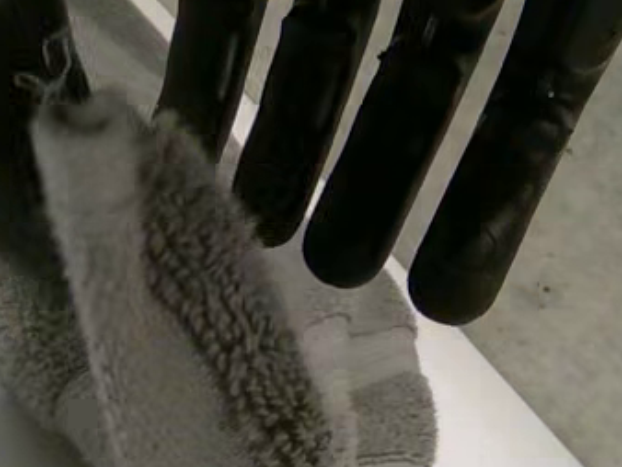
### What depth does the camera see the point at x=573, y=455 at?
Approximately 606 millimeters.

### Depth to the point at x=477, y=455, please.
Approximately 482 millimeters.

### Are the camera and the point at x=571, y=151 more than 400 millimeters apart? Return a boolean.
True

### Depth-wise, the point at x=584, y=146 or the point at x=462, y=432: which comes first?
The point at x=462, y=432.

### 260 millimeters — is the point at x=532, y=352 closer than that to the camera? Return a boolean.
False

### depth from camera for the point at x=598, y=193
Approximately 623 millimeters.

